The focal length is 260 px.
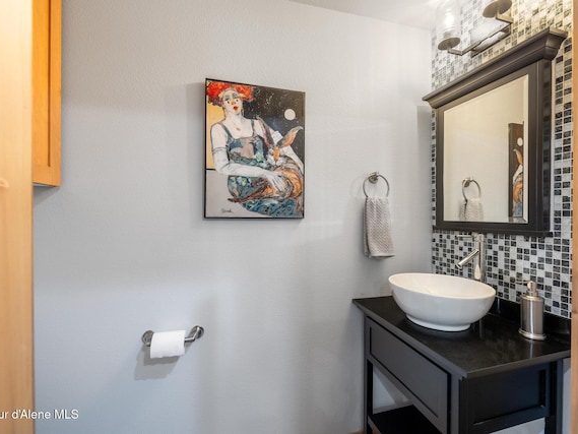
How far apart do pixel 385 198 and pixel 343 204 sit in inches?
9.2

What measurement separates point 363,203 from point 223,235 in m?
0.75

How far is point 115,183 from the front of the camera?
117cm

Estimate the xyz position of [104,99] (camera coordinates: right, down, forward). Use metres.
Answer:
(-0.79, -0.51, 1.16)

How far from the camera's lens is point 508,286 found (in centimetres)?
114

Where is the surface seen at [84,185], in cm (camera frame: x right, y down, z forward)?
(-86, -13, 115)

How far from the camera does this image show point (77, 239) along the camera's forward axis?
1148mm

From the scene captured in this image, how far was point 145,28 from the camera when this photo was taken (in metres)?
1.20

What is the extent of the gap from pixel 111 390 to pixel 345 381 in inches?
44.1

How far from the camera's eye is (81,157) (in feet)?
3.76

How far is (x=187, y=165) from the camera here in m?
1.23

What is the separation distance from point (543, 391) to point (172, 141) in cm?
175

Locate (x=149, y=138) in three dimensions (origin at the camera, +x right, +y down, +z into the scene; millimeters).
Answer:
(-619, -350, 1200)

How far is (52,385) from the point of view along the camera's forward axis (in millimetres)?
1141

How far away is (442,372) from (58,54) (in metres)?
1.85

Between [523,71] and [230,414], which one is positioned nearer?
[523,71]

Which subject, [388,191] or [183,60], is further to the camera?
[388,191]

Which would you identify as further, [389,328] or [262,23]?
[262,23]

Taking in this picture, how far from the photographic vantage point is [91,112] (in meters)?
1.15

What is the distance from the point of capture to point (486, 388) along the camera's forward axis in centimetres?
83

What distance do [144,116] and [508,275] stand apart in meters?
1.77
